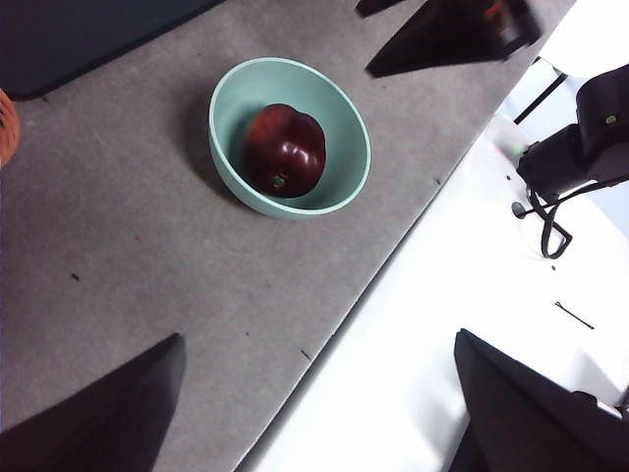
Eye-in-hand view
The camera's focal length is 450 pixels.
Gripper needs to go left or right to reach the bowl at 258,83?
left

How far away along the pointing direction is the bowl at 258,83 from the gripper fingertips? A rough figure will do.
0.25 m

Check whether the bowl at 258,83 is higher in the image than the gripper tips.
yes

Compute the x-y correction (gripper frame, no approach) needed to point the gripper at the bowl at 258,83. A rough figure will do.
left: 0.05 m / up: 0.06 m

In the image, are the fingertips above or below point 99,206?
below

